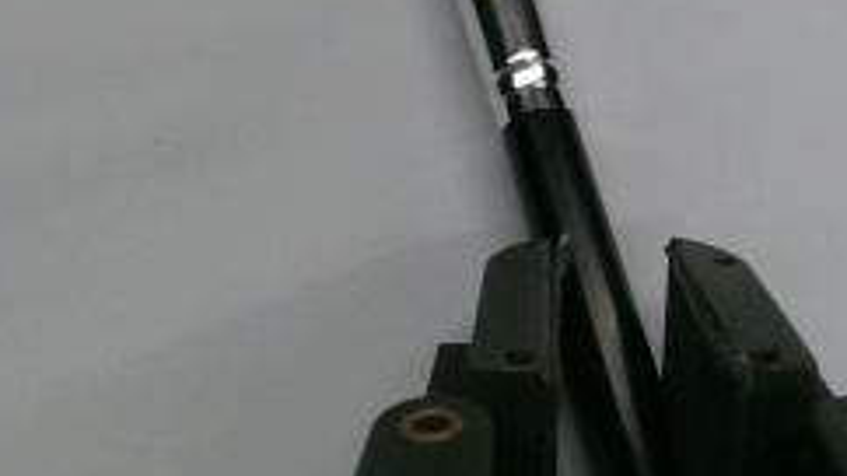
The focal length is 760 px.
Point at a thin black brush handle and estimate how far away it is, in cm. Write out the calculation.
Position in the image: (617, 393)
Edge pixels: (572, 385), (653, 362)
Size in pixels = sqrt((653 - 572)^2 + (385 - 362)^2) = 84 px
Physical size ≈ 1.0 cm
Distance from the camera = focal length * physical size / size in pixels = 760 * 1.0 / 84 = 9.0 cm
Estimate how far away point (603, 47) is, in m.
0.13
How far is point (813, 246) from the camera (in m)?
0.12
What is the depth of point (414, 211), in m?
0.12
